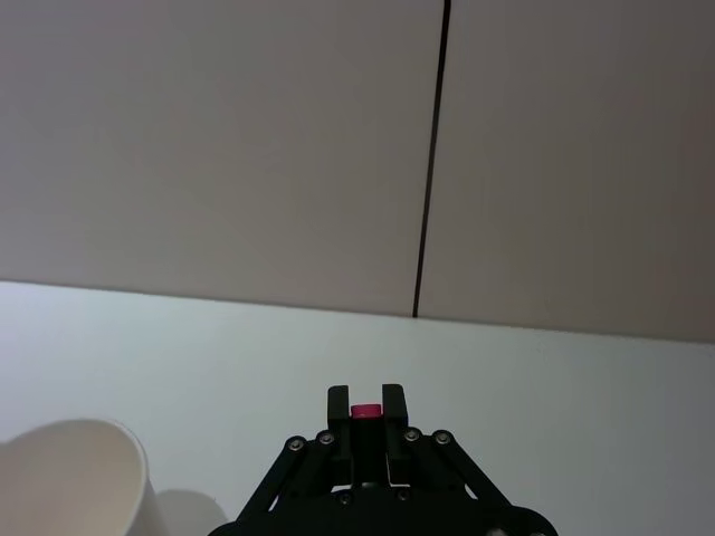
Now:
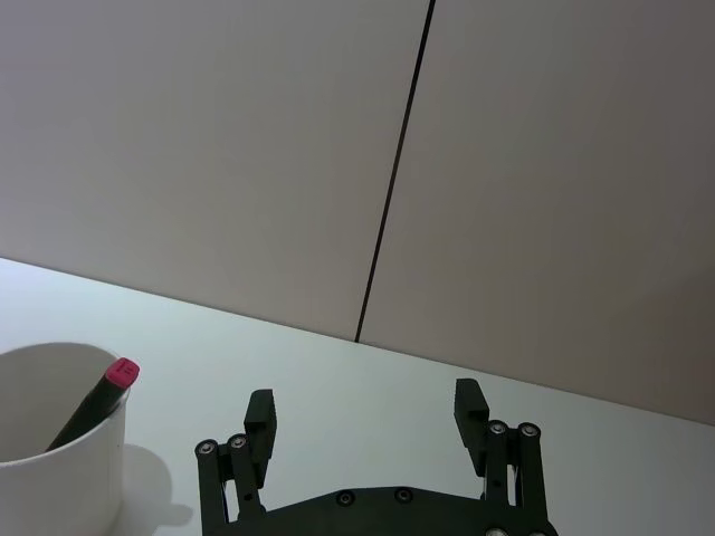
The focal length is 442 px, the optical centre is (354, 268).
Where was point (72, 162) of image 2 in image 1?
[18, 142]
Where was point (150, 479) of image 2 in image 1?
[193, 515]
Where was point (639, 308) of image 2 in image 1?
out of view
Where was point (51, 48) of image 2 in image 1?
out of view
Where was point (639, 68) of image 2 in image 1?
out of view
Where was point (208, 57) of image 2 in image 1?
out of view
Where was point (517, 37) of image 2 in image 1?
out of view
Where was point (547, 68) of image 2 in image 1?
out of view
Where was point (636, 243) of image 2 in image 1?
out of view
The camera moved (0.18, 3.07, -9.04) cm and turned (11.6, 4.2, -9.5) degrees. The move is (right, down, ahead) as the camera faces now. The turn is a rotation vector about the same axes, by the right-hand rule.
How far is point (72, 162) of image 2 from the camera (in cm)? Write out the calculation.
Same point in image 1: (18, 142)
Lens distortion: small
Without the rotation = (18, 142) rotated by (-11.6, -4.2, 9.5) degrees = (1, 174)
Shift in x = 1 - 72 = -71 px
Pixels from centre = 1 - 354 = -353 px
Depth = (focal length * move right - pixels from centre * move ahead) / shift = (442 * 0.18 - (-353) * (-9.04)) / (-71) = (79.56 - 3191.12) / (-71) = -3111.56 / (-71) = 43.8 cm
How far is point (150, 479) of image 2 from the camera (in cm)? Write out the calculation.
Same point in image 1: (193, 515)
Lens distortion: small
Without the rotation = (193, 515) rotated by (-11.6, -4.2, 9.5) degrees = (73, 621)
Shift in y = 621 - 479 = 142 px
Pixels from centre = 621 - 268 = 353 px
Depth = (focal length * move down - pixels from centre * move ahead) / shift = (442 * 3.07 - 353 * (-9.04)) / 142 = (1356.94 - (-3191.12)) / 142 = 4548.06 / 142 = 32.0 cm
